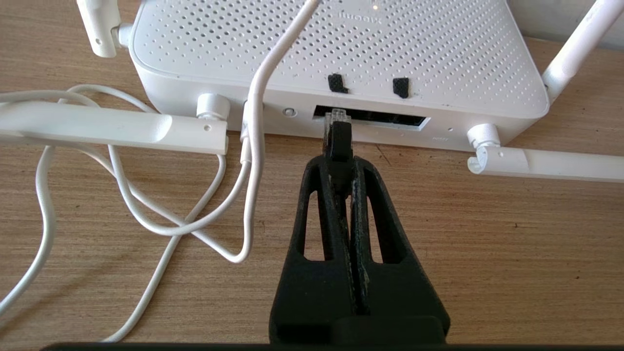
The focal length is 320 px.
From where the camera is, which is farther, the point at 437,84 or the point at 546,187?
the point at 546,187

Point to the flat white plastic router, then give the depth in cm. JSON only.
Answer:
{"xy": [337, 49], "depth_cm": 14.1}

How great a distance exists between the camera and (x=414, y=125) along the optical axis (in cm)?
15.1

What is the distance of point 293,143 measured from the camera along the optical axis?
0.15 metres

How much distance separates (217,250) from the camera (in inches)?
4.86

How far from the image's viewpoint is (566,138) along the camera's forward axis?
187 mm

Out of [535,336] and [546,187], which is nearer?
[535,336]

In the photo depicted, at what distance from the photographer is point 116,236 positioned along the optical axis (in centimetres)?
12.5

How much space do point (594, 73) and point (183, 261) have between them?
28.0 centimetres

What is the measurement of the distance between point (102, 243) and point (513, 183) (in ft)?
0.63

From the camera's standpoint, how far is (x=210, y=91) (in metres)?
0.13

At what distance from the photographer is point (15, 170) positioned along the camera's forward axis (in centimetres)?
13.0

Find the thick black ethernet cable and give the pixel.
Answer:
(338, 141)

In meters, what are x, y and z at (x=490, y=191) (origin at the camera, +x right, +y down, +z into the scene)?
(0.093, 0.006, 0.161)

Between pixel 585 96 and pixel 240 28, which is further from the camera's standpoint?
pixel 585 96

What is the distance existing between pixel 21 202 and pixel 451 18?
20.8cm

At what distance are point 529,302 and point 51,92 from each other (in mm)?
217

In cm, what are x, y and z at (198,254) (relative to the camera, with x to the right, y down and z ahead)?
(-4.4, 3.0, 12.7)

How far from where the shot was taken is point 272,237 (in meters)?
0.14
